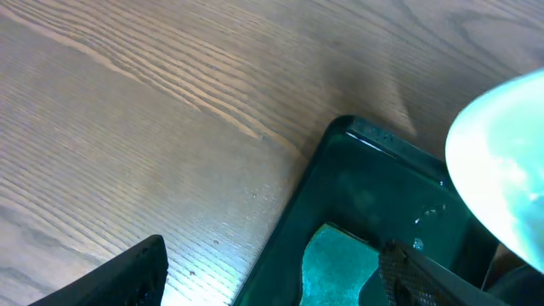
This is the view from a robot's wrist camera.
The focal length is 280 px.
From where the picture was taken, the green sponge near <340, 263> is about 25.6 centimetres away.
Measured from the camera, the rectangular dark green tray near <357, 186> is 29.9 centimetres away.
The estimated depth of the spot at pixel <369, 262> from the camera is 25.6 centimetres.
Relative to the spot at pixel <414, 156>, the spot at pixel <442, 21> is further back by 5.7 centimetres.
